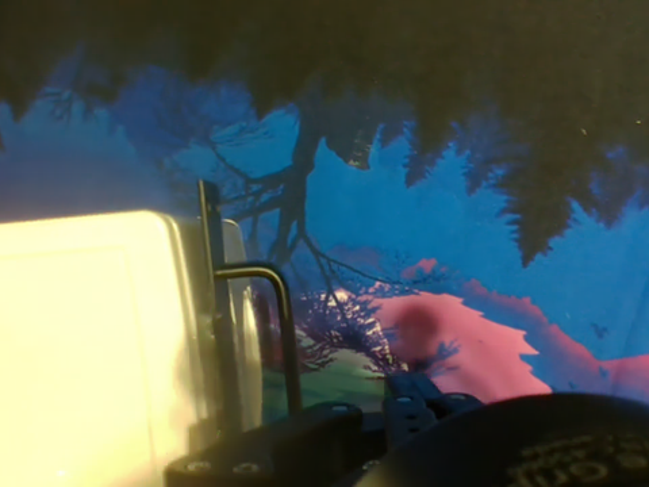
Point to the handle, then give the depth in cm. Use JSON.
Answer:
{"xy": [287, 337], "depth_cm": 24.0}

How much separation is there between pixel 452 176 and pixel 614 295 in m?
0.130

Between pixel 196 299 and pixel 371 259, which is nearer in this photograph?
pixel 196 299

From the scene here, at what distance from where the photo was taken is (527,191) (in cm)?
40.2

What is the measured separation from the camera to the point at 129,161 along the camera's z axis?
39.8 centimetres

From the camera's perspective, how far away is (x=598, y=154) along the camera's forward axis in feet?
1.317

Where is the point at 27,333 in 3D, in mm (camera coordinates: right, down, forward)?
(-98, 30, 199)

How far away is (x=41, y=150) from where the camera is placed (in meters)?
0.397

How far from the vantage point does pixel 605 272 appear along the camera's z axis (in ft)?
1.322

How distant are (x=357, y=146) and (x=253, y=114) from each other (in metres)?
0.071

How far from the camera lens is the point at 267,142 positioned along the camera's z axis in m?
0.399

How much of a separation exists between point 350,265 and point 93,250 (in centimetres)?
22.4

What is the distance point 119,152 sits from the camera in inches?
15.65

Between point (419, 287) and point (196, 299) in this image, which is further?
point (419, 287)

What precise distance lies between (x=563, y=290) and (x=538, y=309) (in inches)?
0.78

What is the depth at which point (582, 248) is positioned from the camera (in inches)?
15.85

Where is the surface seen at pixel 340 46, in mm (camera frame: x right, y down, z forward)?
(10, -128, 398)
